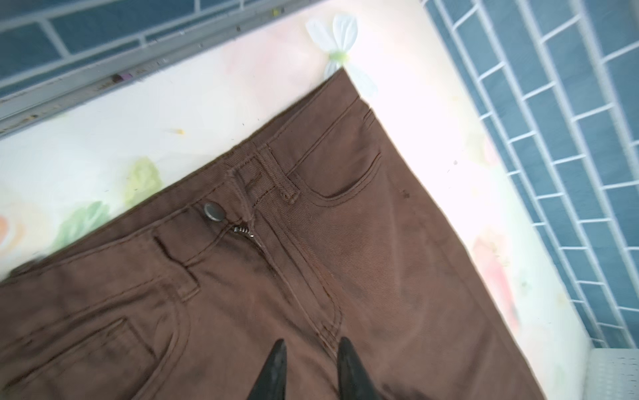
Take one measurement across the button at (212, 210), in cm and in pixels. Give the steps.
Real span ≈ 2.0 cm
Opposite edges: (205, 203), (222, 220)
Span in pixels = √((222 − 205)² + (220 − 203)²) = 24 px
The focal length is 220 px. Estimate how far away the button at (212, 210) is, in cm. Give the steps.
Distance = focal length × real span / span in pixels = 220 × 2.0 / 24 = 18.3 cm
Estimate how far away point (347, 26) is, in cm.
29.9
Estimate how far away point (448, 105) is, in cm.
38.5
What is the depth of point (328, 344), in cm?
22.6
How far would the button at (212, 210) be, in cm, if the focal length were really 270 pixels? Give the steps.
Distance = focal length × real span / span in pixels = 270 × 2.0 / 24 = 22.5 cm
